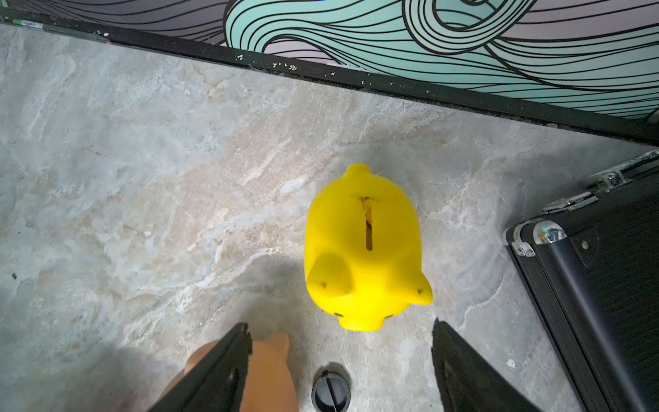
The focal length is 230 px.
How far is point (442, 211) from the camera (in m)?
0.27
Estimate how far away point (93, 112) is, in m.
0.30
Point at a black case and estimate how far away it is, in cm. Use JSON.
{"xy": [605, 272], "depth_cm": 19.0}
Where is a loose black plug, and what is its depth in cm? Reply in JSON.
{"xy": [331, 391], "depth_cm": 22.5}
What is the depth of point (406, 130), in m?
0.29
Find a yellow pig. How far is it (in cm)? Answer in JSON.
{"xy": [364, 249], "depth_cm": 15.6}
